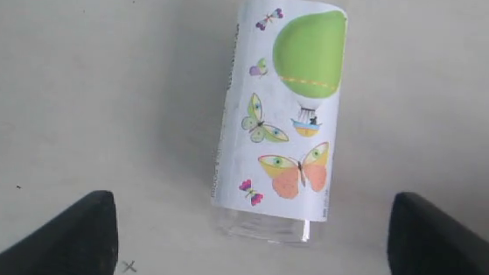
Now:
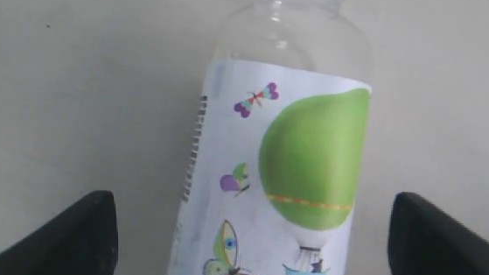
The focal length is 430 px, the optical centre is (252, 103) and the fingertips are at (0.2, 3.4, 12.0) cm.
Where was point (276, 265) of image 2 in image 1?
[287, 119]
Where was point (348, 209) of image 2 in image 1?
[333, 90]
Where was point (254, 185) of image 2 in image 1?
[270, 70]
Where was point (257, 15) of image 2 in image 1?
out of view
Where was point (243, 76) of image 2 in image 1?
[260, 6]
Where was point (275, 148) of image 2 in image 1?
[282, 47]
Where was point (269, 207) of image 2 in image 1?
[280, 84]
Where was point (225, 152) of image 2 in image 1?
[251, 52]
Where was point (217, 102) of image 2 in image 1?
[245, 24]
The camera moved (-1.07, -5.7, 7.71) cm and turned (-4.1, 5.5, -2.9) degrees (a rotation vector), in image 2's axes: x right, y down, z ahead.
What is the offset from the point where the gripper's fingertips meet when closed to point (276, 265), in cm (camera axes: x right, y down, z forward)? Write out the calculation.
Same point in image 1: (287, 119)
Lens distortion: small
Corrected for the turn = (287, 119) rotated by (4.1, -5.5, 2.9) degrees = (246, 89)
Shift in y = 89 - 265 = -176 px
Pixels from centre = 89 - 103 = -14 px
Depth = (focal length · move down - pixels from centre · move ahead) / shift = (430 · (-5.7) - (-14) · 7.71) / (-176) = (-2451 - (-107.94)) / (-176) = -2343.06 / (-176) = 13.3 cm
Right of the camera = (x - centre x) · depth / focal length = (276 - 252) · 13.3 / 430 = 0.7 cm
Down from the camera = (y - centre y) · depth / focal length = (265 - 103) · 13.3 / 430 = 5.0 cm
From the fingertips = (right, down, depth) - fingertips = (0.7, 5.0, 13.3) - (0.2, 3.4, 12.0) = (0.5, 1.6, 1.3) cm
Between the fingers? no
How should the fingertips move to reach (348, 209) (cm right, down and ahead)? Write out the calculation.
Same point in image 1: (333, 90)
Lens distortion: small
Corrected for the turn = (333, 90) rotated by (4.1, -5.5, 2.9) degrees = (292, 63)
Shift in y = 63 - 209 = -146 px
Pixels from centre = 63 - 103 = -40 px
Depth = (focal length · move down - pixels from centre · move ahead) / shift = (430 · (-5.7) - (-40) · 7.71) / (-146) = (-2451 - (-308.4)) / (-146) = -2142.6 / (-146) = 14.7 cm
Right of the camera = (x - centre x) · depth / focal length = (348 - 252) · 14.7 / 430 = 3.3 cm
Down from the camera = (y - centre y) · depth / focal length = (209 - 103) · 14.7 / 430 = 3.6 cm
From the fingertips = (right, down, depth) - fingertips = (3.3, 3.6, 14.7) - (0.2, 3.4, 12.0) = (3.1, 0.2, 2.7) cm
Between the fingers? no
